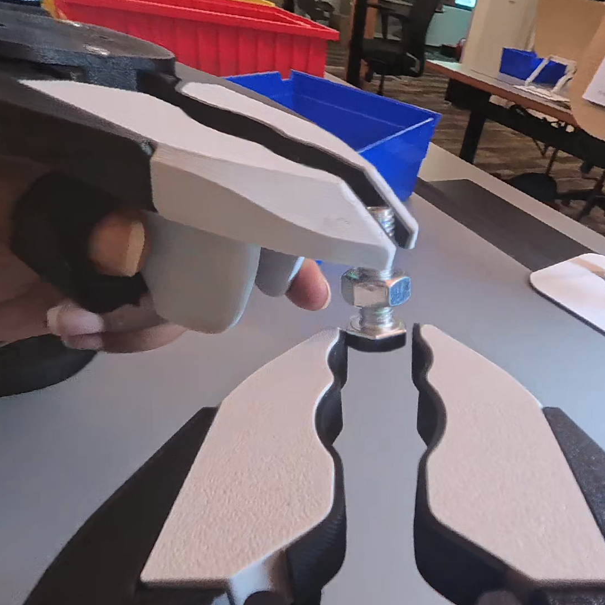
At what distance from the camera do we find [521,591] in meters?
0.053

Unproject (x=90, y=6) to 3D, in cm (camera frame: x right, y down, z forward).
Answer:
(-26.5, -38.3, 72.2)

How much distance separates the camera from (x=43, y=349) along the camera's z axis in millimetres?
280

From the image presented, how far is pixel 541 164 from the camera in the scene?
12.380ft

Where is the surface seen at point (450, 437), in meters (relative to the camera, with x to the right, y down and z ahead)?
(0.029, 0.026, 0.080)

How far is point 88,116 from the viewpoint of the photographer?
11.3 centimetres

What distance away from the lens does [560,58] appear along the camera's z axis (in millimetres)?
1929

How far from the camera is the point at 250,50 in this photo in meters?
0.826

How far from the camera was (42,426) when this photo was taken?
26.5 centimetres

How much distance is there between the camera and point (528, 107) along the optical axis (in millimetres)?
1805

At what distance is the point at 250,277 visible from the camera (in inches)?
5.07
